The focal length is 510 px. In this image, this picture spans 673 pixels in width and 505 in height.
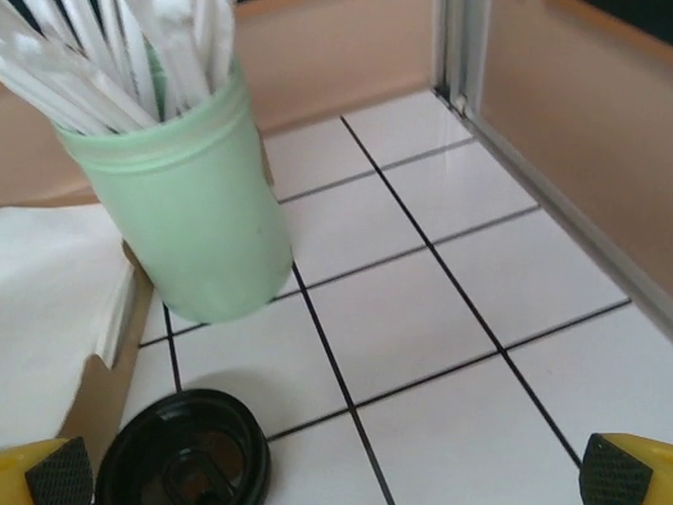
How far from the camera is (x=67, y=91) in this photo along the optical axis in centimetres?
21.7

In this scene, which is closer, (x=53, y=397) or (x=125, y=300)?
(x=53, y=397)

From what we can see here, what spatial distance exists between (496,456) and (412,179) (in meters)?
0.240

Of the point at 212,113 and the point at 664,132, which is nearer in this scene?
the point at 212,113

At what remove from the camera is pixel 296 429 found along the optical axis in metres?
0.295

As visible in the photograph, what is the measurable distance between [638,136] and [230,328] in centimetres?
31.6

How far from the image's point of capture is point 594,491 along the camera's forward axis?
8.8cm

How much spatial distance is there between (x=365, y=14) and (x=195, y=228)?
0.313m

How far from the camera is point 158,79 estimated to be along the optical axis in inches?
12.23

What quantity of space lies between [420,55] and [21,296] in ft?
1.427

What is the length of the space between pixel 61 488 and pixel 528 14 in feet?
1.557

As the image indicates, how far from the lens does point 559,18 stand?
40.4 centimetres

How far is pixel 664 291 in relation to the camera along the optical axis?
1.168 ft

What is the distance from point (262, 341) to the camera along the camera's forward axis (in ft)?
1.117

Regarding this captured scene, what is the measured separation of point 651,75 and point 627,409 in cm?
21.6

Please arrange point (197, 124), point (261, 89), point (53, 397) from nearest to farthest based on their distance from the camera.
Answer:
point (197, 124)
point (53, 397)
point (261, 89)

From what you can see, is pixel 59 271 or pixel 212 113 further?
pixel 59 271

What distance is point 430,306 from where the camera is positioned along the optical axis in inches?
13.52

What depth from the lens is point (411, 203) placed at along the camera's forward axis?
41.5cm

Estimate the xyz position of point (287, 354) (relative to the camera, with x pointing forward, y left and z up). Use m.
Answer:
(0.331, 0.033, -0.067)

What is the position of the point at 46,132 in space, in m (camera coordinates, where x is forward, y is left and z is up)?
(0.464, 0.268, 0.110)

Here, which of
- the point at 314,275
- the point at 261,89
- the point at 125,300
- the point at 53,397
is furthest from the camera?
the point at 261,89

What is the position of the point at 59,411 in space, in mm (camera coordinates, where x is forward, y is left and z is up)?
(272, 154, -88)
